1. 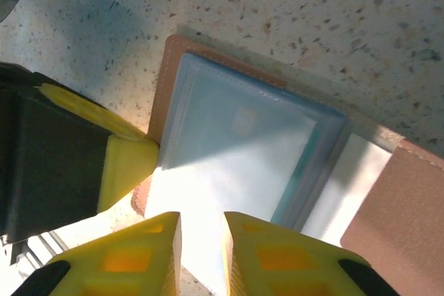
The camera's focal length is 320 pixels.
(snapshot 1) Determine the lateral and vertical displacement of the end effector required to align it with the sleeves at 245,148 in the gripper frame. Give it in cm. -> 1.7 cm to the right and 0.6 cm up
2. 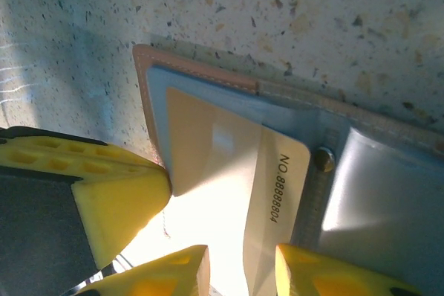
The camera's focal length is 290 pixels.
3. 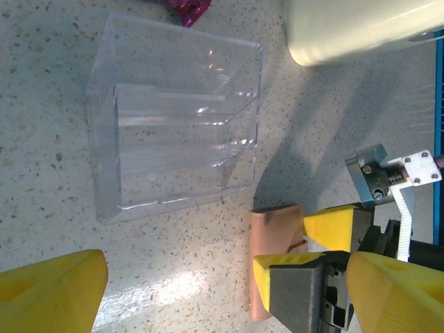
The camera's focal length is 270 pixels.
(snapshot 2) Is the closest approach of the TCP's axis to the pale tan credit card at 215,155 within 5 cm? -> yes
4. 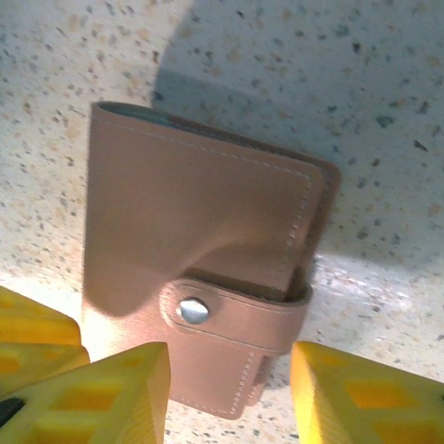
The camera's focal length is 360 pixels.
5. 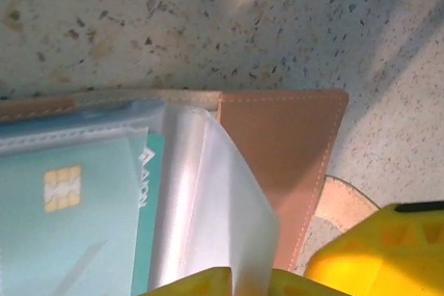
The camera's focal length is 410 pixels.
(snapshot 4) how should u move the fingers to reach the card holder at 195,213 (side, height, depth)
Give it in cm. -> 1.0 cm to the left, 2.8 cm up and 2.9 cm forward
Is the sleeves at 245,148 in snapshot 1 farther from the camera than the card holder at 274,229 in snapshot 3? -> no
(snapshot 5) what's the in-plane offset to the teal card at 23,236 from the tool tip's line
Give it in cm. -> 5.1 cm to the left and 1.2 cm up
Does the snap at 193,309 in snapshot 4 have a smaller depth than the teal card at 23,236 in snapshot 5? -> no
